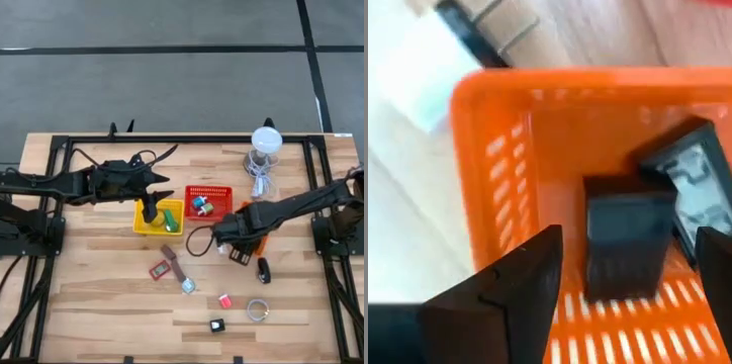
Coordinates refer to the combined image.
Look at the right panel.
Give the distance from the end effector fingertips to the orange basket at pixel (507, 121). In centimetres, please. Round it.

Distance is 6 centimetres.

